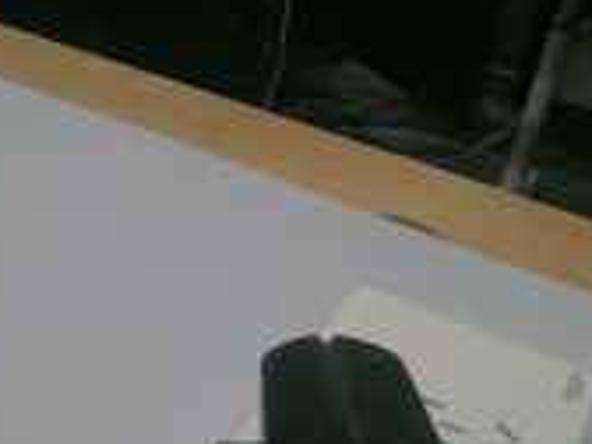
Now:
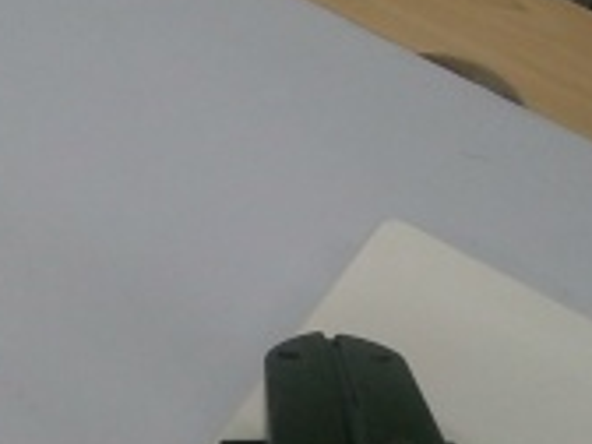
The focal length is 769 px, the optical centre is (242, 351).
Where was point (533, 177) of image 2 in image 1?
[448, 275]
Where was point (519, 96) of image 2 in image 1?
[439, 234]
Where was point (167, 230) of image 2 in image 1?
[231, 312]
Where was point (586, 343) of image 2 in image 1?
[473, 338]
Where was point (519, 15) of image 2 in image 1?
[438, 190]
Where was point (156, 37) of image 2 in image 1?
[209, 212]
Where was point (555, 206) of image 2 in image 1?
[462, 289]
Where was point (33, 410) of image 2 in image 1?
[170, 400]
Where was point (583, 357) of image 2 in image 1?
[471, 344]
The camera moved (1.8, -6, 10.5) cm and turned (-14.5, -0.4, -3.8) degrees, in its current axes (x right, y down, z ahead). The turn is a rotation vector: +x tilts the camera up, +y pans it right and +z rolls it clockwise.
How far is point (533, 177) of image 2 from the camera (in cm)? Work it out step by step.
Same point in image 1: (448, 275)
Lens distortion: small
Corrected for the turn = (448, 275) rotated by (14.5, 0.4, 3.8) degrees = (477, 84)
Shift in y = 84 - 177 = -93 px
Pixels from centre = 84 - 351 = -267 px
Depth = (focal length · move down - pixels from centre · move ahead) / shift = (769 · (-6) - (-267) · 10.5) / (-93) = (-4614 - (-2803.5)) / (-93) = -1810.5 / (-93) = 19.5 cm
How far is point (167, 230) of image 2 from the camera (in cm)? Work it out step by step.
Same point in image 1: (231, 312)
Lens distortion: small
Corrected for the turn = (231, 312) rotated by (14.5, 0.4, 3.8) degrees = (245, 110)
Shift in y = 110 - 230 = -120 px
Pixels from centre = 110 - 351 = -241 px
Depth = (focal length · move down - pixels from centre · move ahead) / shift = (769 · (-6) - (-241) · 10.5) / (-120) = (-4614 - (-2530.5)) / (-120) = -2083.5 / (-120) = 17.4 cm
